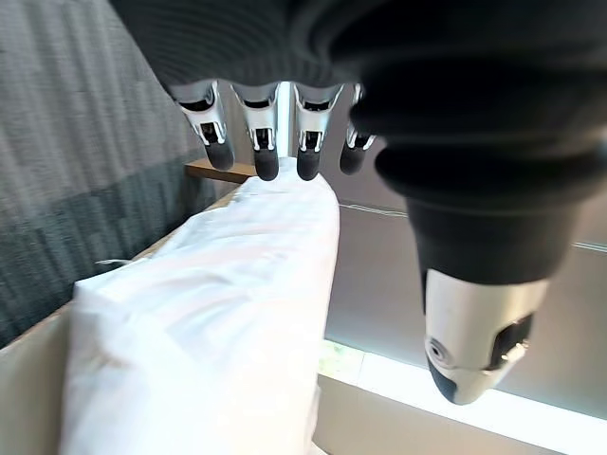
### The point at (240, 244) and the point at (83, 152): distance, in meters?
Around 0.404 meters.

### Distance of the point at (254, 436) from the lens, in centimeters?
About 35.1 centimeters from the camera.

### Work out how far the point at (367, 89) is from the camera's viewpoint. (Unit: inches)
Depth: 2.4 inches.

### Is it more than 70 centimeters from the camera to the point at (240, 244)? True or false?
false

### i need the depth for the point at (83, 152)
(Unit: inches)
23.8 inches, roughly.

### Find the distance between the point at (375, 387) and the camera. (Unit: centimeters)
Depth: 138.6 centimeters.

